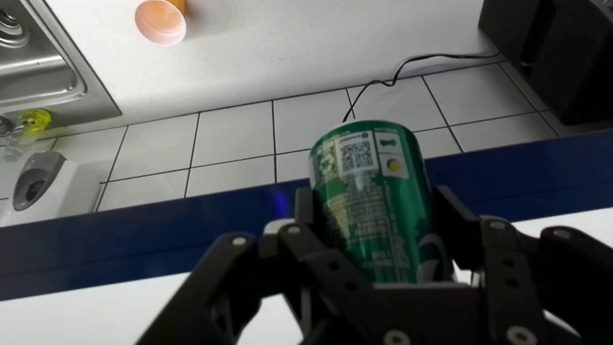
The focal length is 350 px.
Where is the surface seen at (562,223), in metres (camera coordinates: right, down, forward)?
(0.190, 0.041, 0.263)

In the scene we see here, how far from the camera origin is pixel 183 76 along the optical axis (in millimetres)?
869

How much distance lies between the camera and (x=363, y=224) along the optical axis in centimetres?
13.6

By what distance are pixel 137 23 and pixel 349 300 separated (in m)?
0.722

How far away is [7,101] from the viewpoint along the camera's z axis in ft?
2.893

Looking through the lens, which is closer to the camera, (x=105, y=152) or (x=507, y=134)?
(x=507, y=134)

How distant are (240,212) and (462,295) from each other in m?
0.220

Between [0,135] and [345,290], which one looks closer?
[345,290]

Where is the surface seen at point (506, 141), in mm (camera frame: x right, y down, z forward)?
(422, -59, 750)

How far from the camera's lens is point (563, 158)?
28.7 cm

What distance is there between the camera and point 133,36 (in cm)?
78.1

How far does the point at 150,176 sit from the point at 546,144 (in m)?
0.783

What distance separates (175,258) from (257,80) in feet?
2.288

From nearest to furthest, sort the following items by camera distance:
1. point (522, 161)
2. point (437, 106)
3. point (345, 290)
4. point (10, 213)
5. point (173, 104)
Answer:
1. point (345, 290)
2. point (522, 161)
3. point (10, 213)
4. point (437, 106)
5. point (173, 104)

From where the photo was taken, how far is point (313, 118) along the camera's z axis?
2.882 feet

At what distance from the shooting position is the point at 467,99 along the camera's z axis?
0.852m

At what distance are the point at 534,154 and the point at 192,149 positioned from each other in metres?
0.741

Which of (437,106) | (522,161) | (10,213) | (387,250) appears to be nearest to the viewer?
(387,250)

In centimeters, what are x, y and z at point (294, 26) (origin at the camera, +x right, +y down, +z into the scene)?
(-3.5, -32.4, 79.9)

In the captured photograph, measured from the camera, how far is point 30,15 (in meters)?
0.734

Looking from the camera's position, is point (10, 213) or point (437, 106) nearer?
point (10, 213)

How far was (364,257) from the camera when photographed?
13.0 centimetres

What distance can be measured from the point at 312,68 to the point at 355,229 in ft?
2.625
